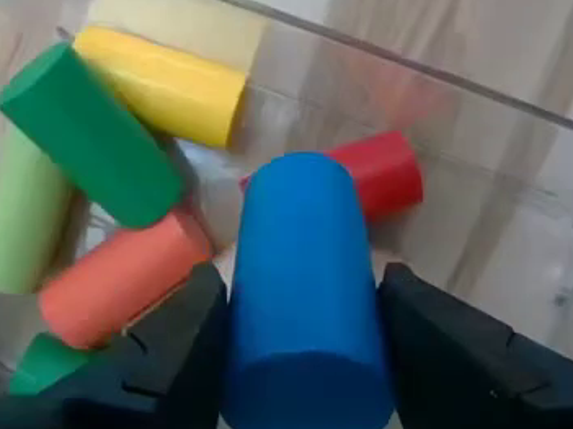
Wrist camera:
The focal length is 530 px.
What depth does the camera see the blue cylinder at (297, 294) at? Approximately 4 in.
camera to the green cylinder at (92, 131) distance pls Approximately 7 in.
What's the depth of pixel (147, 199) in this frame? Approximately 7 in.
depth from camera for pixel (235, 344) Approximately 4 in.
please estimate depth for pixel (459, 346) Approximately 3 in.
